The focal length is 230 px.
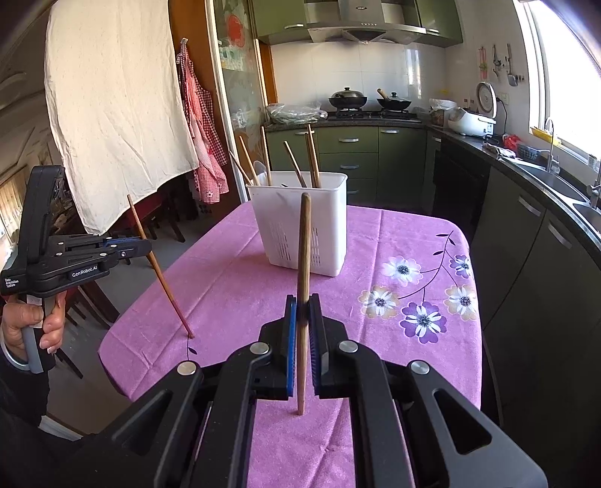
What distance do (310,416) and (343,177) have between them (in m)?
0.31

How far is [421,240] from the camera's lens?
427mm

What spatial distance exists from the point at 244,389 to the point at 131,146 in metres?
1.21

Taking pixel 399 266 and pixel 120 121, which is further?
pixel 120 121

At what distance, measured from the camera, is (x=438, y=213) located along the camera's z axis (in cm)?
139.9

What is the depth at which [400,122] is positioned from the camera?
144.0cm

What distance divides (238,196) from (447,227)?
47.63 inches

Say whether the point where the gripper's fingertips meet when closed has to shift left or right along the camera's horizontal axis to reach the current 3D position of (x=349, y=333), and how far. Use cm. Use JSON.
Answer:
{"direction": "right", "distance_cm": 6.7}

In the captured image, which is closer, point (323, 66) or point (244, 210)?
point (244, 210)

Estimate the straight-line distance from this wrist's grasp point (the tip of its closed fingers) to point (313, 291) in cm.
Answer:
23.6

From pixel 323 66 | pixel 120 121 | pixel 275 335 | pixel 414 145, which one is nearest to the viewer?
pixel 275 335

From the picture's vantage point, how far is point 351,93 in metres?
1.52

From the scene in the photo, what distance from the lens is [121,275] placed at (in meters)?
1.64

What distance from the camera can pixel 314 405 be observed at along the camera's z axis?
0.714 feet

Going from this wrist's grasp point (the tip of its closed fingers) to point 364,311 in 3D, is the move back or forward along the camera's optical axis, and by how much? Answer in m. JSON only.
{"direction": "forward", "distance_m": 0.187}

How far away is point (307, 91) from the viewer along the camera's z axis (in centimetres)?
184.1

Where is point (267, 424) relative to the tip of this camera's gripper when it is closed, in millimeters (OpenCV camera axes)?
(-36, 162, 73)

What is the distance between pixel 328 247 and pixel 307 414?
232 mm

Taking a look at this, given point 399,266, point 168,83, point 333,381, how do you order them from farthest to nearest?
point 168,83, point 399,266, point 333,381

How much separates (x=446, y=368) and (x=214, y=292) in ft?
1.25

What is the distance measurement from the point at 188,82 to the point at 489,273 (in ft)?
6.07

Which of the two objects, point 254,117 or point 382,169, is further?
point 382,169

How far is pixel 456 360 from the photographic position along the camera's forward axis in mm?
222

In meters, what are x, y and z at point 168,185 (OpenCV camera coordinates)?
(-1.188, -0.570, 1.823)

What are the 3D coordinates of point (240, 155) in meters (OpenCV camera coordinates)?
(-0.357, -0.570, 1.326)

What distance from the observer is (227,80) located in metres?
1.09

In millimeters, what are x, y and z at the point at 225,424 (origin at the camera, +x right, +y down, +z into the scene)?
(-20, 47, 46)
